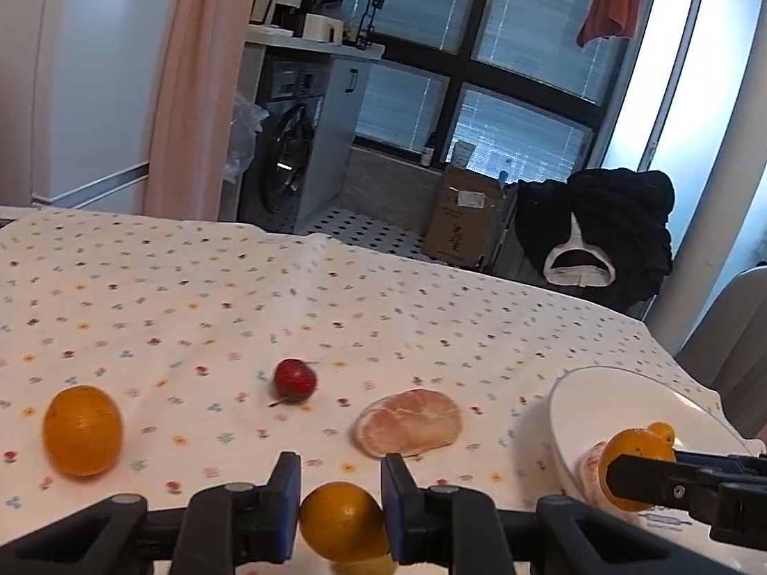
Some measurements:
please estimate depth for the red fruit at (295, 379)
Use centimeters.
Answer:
29.1 cm
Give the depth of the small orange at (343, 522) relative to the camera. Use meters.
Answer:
0.127 m
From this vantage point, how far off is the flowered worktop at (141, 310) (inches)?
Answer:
13.4 in
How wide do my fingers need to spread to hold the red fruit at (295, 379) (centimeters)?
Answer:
2.6 cm
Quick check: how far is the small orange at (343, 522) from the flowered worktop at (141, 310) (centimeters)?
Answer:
26.3 cm
